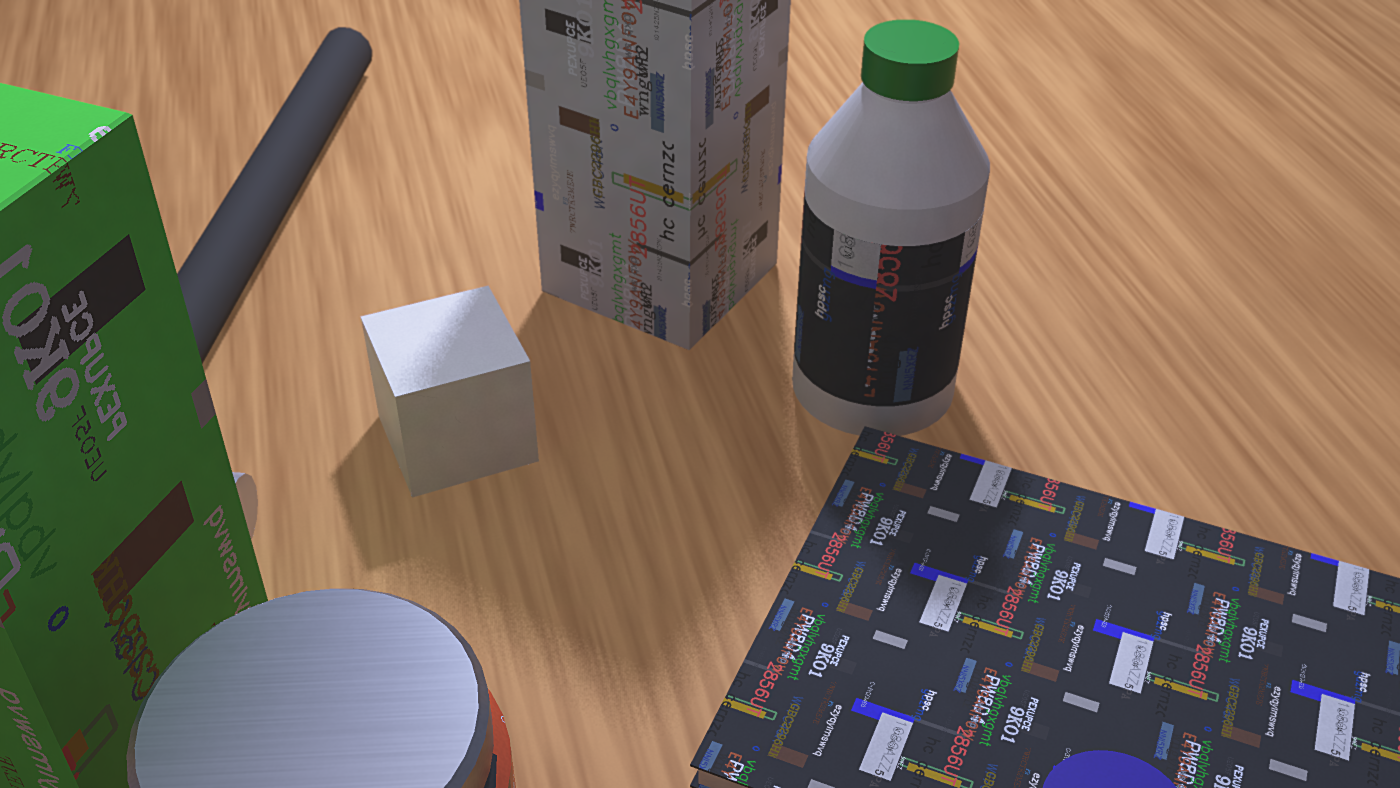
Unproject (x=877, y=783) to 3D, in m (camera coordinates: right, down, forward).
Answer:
(0.049, 0.108, 0.403)

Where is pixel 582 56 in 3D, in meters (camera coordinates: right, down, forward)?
(-0.041, -0.118, 0.507)

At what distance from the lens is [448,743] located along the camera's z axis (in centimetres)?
28.7

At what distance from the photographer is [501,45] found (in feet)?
2.47

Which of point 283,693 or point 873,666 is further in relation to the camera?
point 873,666

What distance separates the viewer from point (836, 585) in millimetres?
458

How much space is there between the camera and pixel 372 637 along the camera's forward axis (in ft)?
1.01

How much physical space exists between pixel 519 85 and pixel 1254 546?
1.377ft

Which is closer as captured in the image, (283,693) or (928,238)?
(283,693)

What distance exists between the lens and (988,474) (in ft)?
1.63

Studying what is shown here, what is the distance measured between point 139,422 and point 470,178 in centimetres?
34.4

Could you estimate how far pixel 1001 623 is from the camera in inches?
17.59

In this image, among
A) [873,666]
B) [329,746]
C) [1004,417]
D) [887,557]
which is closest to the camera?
[329,746]

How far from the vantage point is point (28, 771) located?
34.7cm

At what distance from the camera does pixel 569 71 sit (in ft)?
1.69

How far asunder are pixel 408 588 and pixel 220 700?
0.18m

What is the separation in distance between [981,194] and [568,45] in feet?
0.50
